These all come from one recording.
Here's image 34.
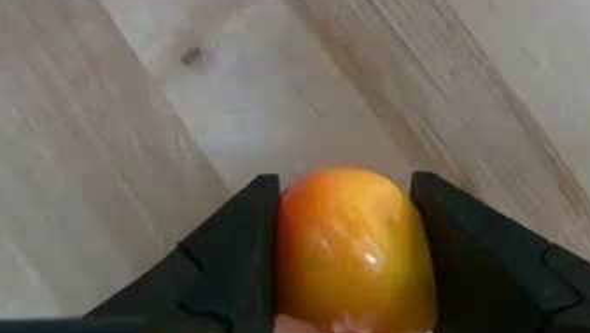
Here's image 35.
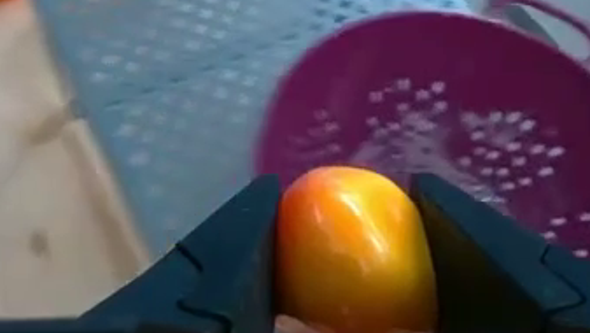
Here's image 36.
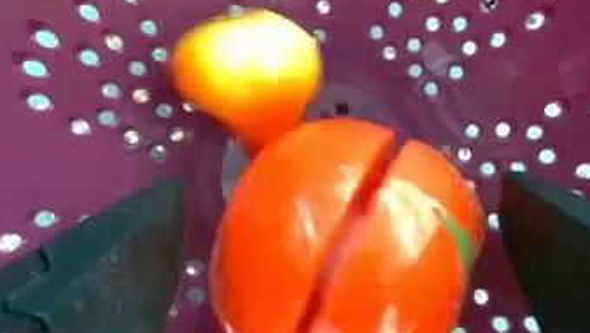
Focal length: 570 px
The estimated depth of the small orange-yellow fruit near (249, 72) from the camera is 119 mm.
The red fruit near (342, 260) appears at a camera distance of 95 mm.
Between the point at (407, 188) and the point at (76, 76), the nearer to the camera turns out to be the point at (407, 188).
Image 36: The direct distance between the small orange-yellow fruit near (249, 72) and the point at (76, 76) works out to 38 mm.
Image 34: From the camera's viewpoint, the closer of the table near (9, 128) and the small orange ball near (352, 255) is the small orange ball.
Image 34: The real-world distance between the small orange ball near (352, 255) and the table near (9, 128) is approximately 79 mm.
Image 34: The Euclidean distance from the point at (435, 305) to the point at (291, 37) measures 58 mm.
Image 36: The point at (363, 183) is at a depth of 99 mm.
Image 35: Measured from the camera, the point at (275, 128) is 191 mm away.
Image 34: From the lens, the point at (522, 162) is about 114 mm away.
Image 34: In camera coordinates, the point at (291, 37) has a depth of 114 mm.
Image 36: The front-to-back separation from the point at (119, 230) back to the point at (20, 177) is 32 mm.
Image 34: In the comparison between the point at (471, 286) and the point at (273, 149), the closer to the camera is the point at (471, 286).
